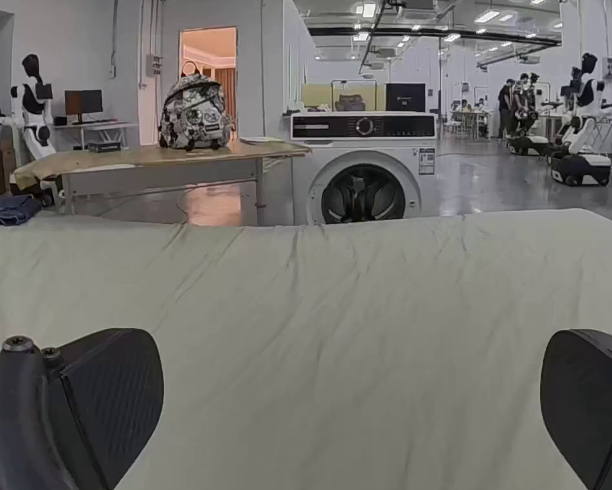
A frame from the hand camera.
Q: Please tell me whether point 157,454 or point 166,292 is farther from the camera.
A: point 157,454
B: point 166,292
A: B
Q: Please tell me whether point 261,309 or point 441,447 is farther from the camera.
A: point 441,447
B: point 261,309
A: B
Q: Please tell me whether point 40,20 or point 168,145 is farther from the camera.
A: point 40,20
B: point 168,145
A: A
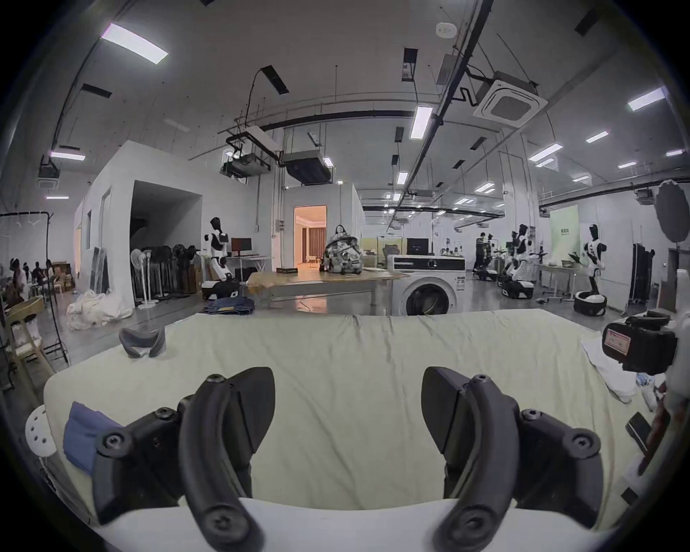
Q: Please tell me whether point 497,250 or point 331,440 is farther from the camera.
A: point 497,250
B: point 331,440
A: A
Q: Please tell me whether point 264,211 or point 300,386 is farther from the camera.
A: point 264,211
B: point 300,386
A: A
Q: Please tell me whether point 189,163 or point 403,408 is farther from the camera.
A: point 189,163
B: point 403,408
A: A
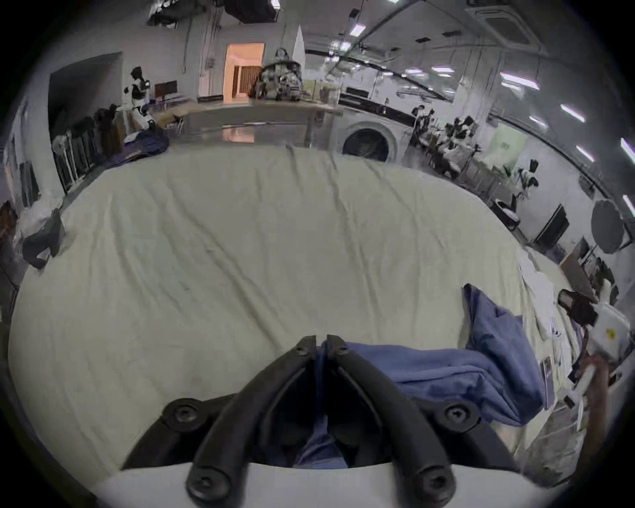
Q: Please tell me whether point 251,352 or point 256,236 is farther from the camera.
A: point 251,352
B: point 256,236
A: B
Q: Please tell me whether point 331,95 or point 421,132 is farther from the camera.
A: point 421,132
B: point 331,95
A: A
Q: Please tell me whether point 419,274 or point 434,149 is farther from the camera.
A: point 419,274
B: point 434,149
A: B
